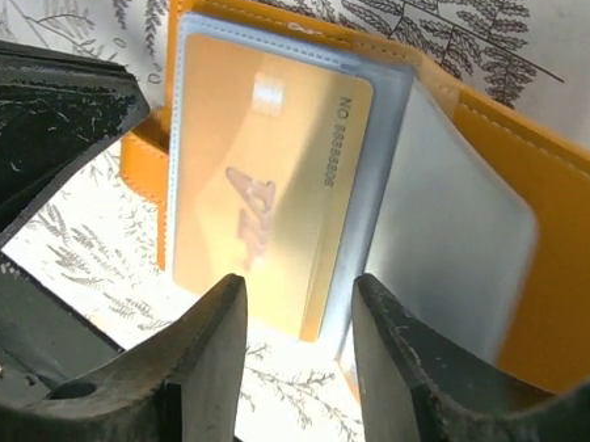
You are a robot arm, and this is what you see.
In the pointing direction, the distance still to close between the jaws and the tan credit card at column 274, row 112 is 35mm.
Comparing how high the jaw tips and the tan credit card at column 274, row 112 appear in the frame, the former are lower.
